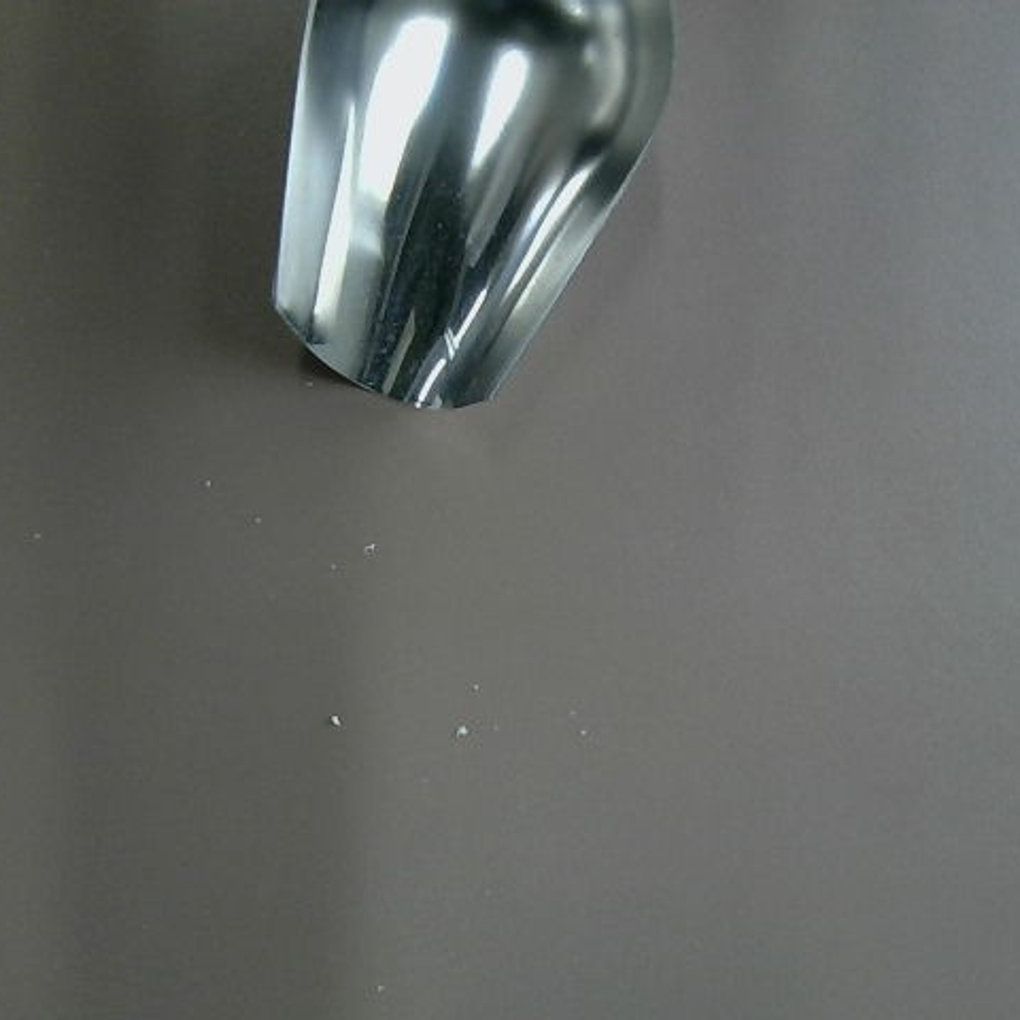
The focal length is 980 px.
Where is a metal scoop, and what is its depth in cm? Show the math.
Position in the image: (472, 132)
Edges: (287, 177), (610, 209)
Size in the image = √((610 - 287)² + (209 - 177)²) = 325 px
Real size ≈ 9.0 cm
Depth = focal length · real size / size in the image = 980 · 9.0 / 325 = 27.1 cm
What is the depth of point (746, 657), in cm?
31.0
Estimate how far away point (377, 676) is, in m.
0.306
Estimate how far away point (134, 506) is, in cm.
29.9
